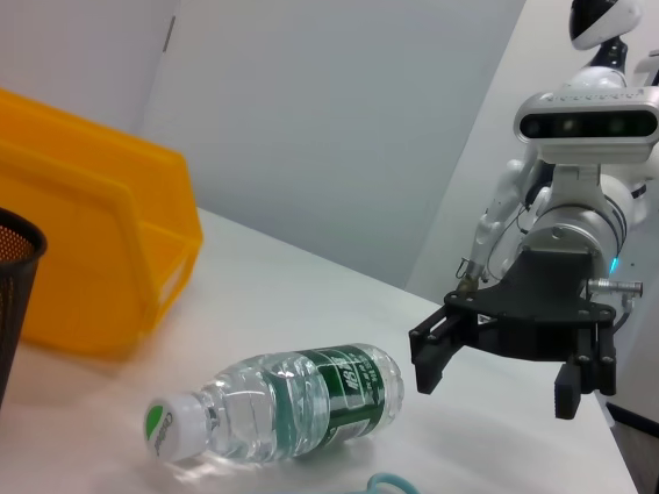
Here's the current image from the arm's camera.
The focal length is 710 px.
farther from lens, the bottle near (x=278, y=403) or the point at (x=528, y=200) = the point at (x=528, y=200)
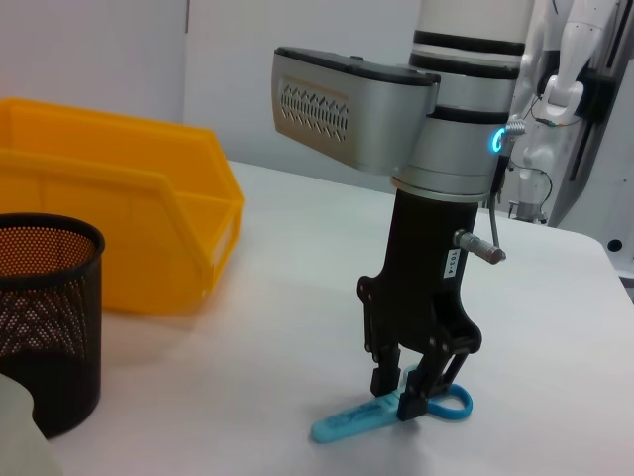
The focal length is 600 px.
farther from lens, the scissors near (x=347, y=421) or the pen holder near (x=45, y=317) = the scissors
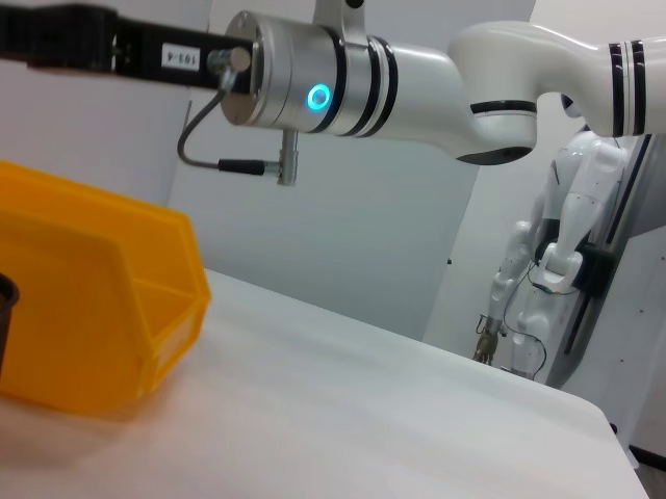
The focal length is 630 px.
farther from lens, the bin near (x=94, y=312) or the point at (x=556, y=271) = the point at (x=556, y=271)
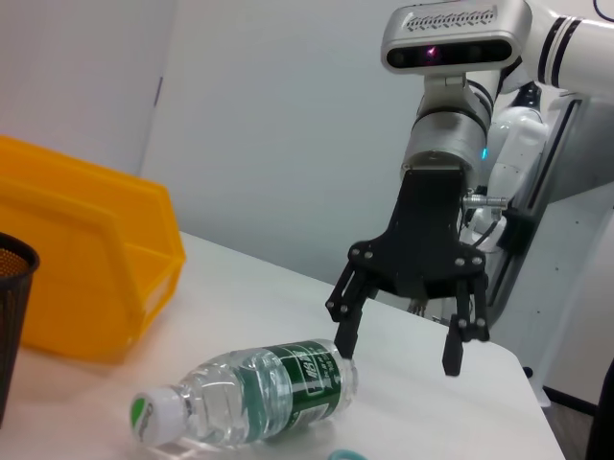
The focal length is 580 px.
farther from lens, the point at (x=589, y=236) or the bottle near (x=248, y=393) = the point at (x=589, y=236)
